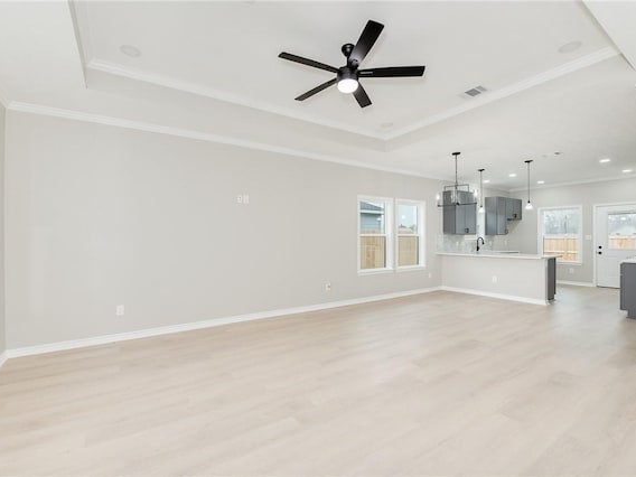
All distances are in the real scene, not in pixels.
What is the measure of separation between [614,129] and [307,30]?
454cm

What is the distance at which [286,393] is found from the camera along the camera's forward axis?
2.56 m

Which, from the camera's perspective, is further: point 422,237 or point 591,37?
point 422,237

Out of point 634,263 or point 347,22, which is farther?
point 634,263

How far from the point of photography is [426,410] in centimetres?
235

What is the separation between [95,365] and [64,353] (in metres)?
0.62

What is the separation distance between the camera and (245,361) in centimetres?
321

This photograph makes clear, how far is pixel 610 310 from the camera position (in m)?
5.61

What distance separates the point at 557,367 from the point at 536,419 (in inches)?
46.6

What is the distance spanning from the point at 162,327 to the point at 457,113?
15.6 feet

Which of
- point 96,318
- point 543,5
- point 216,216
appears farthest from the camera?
point 216,216

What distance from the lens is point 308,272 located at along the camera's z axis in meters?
5.35

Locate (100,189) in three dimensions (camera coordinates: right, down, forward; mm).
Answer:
(-2591, -579, 3595)

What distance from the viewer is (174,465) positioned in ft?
5.68

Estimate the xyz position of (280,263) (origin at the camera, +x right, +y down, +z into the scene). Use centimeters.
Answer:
(-62, 40, 503)

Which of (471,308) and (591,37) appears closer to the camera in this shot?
(591,37)

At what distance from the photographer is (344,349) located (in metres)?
3.57

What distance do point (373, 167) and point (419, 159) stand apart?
2.83 feet

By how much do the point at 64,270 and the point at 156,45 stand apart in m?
2.61

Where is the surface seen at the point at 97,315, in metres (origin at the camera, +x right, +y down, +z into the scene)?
(-2.60, 0.90, 3.58)

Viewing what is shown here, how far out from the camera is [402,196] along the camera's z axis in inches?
270

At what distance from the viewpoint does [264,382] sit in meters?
2.75

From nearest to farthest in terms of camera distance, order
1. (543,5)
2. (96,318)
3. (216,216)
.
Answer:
(543,5) < (96,318) < (216,216)
